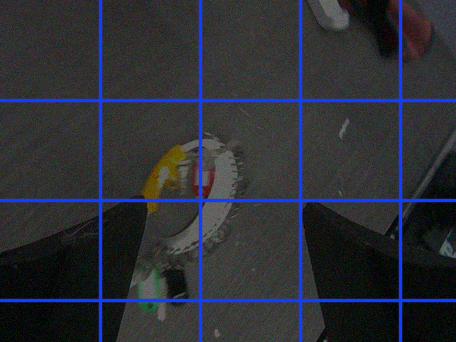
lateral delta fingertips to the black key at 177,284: left by 5.2cm
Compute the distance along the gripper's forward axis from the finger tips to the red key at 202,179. 11.1cm
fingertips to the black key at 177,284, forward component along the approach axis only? 1.3cm
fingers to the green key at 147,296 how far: 19.2cm
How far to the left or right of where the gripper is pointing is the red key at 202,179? left by 2.7cm
